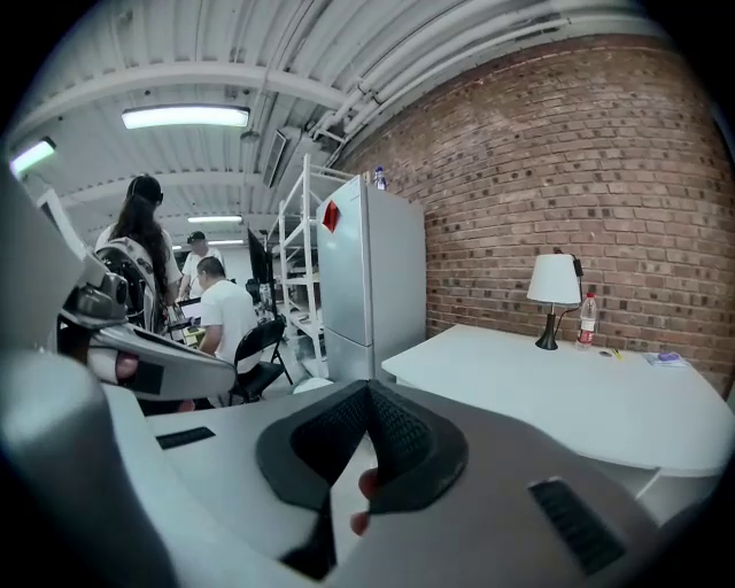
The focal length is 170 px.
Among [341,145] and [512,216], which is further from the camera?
[341,145]

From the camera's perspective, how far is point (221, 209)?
318.6cm

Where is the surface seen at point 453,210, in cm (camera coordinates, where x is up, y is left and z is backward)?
(53.6, -53.5, -96.7)

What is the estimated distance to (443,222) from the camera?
103.0cm

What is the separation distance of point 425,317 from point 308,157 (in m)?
1.469

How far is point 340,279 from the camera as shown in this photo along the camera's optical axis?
94.7 centimetres

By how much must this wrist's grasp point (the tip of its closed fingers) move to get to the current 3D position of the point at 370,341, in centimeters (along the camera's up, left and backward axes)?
(-17.5, -1.9, -73.8)

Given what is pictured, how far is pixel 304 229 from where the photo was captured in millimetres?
1153

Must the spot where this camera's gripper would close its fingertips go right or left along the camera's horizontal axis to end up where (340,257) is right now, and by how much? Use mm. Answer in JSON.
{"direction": "left", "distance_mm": 141}

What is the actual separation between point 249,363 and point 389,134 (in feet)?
7.029

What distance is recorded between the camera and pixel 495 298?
2.761 ft

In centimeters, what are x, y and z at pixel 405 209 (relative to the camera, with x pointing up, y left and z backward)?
(51.0, -22.5, -95.5)

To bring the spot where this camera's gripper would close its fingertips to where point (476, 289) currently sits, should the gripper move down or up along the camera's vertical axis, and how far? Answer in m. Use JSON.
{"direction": "up", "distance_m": 0.087}

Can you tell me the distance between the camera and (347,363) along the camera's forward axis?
1005 millimetres

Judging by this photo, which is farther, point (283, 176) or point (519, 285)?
point (283, 176)

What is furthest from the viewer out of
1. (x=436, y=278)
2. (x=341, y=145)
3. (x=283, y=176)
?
(x=283, y=176)

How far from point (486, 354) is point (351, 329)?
63.6 cm

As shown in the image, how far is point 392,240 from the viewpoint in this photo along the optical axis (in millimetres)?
892

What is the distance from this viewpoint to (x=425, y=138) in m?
0.992

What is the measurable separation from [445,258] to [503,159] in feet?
2.280

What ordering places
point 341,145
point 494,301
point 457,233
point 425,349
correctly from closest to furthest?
1. point 425,349
2. point 494,301
3. point 457,233
4. point 341,145

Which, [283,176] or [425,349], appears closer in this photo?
[425,349]

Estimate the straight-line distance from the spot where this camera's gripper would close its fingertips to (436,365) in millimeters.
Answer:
508

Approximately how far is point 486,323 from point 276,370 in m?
1.411

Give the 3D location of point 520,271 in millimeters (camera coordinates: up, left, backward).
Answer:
(125, -786, -722)

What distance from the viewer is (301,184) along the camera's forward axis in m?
1.241

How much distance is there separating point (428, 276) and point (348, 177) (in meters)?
1.074
